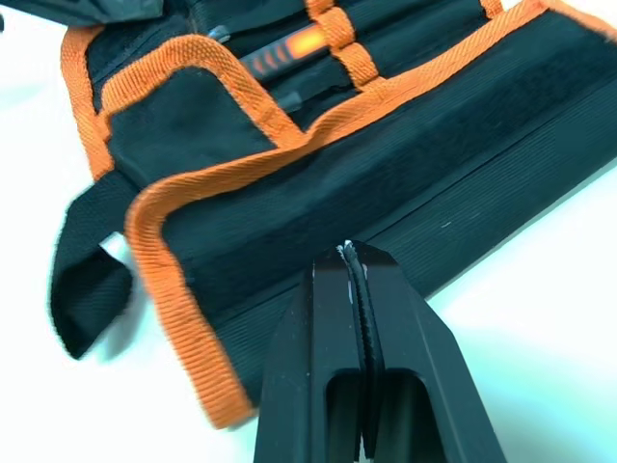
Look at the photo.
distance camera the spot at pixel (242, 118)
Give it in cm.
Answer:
12.5 cm
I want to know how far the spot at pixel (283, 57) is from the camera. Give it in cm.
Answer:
13.2 cm
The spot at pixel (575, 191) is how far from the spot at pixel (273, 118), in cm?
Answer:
9.8 cm
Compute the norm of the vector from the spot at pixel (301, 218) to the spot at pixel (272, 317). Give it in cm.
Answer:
2.8 cm
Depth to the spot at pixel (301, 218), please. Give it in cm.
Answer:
10.5 cm
